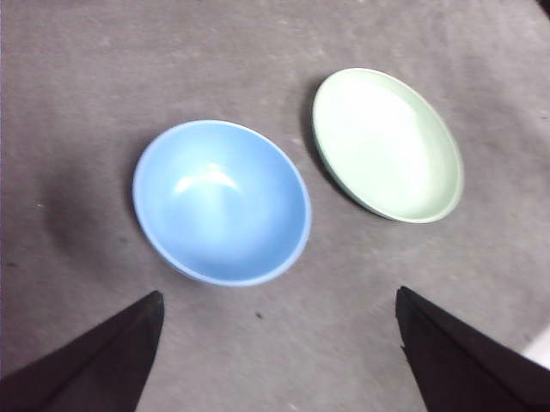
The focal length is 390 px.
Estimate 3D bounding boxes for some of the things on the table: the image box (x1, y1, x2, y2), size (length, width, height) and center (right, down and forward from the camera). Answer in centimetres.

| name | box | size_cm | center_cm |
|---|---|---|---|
| blue bowl | [133, 120, 311, 286] | [13.7, 13.3, 5.4] | [-4.4, 0.4, 32.3] |

